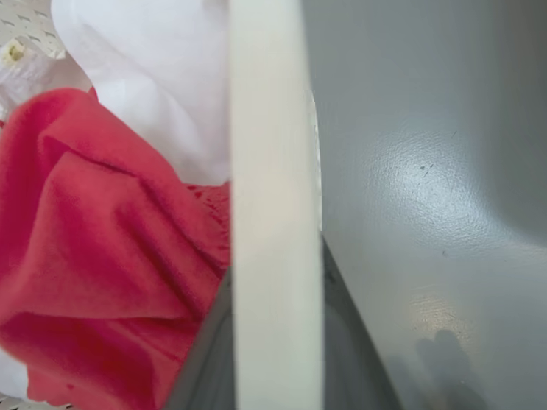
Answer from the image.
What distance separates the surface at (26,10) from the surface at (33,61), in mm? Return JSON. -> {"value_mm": 30}
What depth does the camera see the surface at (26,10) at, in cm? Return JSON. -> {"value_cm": 20.4}
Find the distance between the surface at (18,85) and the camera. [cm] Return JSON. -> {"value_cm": 20.9}
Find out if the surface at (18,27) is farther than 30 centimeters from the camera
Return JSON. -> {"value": false}
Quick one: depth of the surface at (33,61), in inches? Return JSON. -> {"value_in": 8.1}
